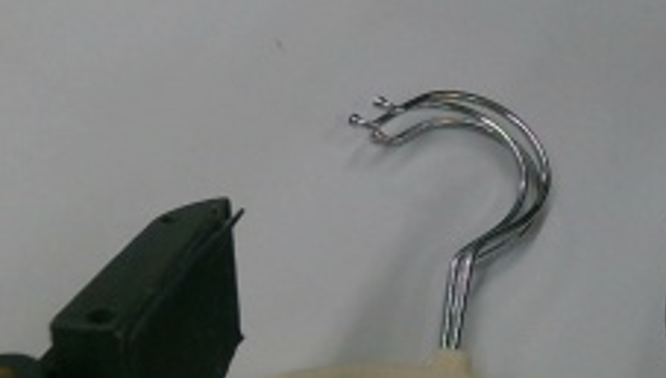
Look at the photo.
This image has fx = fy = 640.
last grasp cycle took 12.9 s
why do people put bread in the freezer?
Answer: Freezing it keeps it from going mouldy or stale for much longer.
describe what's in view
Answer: A few shiny curved metal hooks stick up from a cream-coloured base against a plain grey surface, with a dark gripper finger at the lower left.
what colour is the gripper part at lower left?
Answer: It's a very dark green, close to black.
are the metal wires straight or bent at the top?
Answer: They're bent over into a curve at the top.
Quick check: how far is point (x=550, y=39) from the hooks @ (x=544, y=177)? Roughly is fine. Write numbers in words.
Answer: six centimetres
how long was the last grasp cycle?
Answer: 12.9 s
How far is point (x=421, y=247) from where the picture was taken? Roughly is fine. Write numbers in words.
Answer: seventeen centimetres
